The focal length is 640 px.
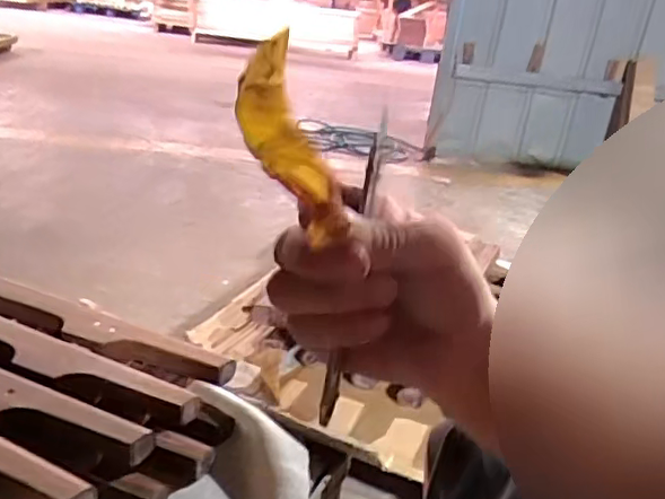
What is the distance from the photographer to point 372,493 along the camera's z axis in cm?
112.7

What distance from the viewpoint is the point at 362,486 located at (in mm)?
1141

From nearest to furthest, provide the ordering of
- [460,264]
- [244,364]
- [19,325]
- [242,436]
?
[460,264], [242,436], [19,325], [244,364]

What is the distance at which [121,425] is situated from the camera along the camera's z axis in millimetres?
832

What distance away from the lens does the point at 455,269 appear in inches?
10.90

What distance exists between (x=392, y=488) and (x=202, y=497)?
1.236 ft

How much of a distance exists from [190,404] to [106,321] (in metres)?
0.280

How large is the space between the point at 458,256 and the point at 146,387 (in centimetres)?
74.0

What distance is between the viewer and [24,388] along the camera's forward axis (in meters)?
0.890

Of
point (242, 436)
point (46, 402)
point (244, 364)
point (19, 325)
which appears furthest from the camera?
point (244, 364)

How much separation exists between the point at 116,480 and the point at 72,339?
0.277 m

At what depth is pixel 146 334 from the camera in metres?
1.064

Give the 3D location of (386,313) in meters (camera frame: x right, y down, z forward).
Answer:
(0.023, 0.027, 0.274)

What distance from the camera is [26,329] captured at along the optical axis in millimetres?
1053

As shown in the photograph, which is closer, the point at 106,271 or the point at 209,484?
the point at 209,484

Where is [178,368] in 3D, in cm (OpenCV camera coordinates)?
(-24.3, 18.8, 101.3)

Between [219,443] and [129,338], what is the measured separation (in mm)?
236

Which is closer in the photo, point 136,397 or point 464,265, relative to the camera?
point 464,265

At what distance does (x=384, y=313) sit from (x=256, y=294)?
1.078 meters

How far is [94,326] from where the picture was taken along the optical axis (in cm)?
107.6

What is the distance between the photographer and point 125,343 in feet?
3.362

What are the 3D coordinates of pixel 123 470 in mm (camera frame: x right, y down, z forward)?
(-279, 295, 856)
